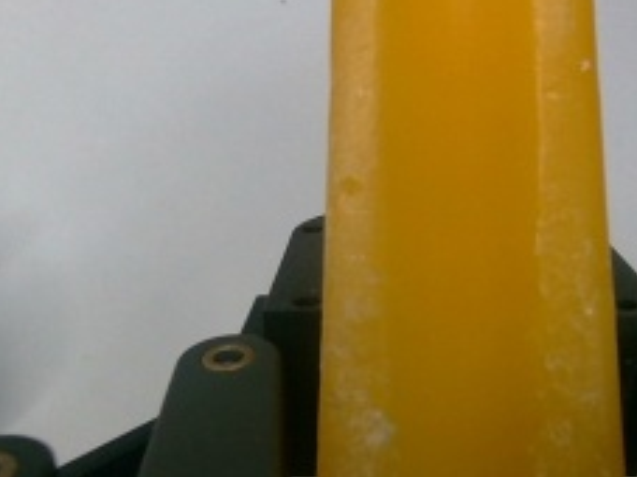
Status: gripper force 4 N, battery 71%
Camera-wise, the point at column 310, row 12 or the point near column 467, row 279, which is closer? Return JSON.
Answer: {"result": "point near column 467, row 279"}
Which is at less depth: the point at column 183, row 65 or the point at column 369, row 287? Return JSON.
Answer: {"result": "point at column 369, row 287"}
does the camera sit more than 0.1m from the point at column 324, row 108
Return JSON.
Answer: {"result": true}
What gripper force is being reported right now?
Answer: 4 N
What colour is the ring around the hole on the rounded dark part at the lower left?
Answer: The ring is a brassy gold colour.
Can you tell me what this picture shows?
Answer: A long yellow-orange object with whitish scuffs stands close to the camera in front of dark gripper parts, with a plain pale grey background behind.
How far would I have to move to get from the point near column 467, row 279 to the point at column 310, row 12 in a straight line? (in m) Return JSON.
Answer: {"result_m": 0.244}
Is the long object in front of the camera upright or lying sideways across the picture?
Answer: It runs upright through the picture, from the top edge to the bottom.
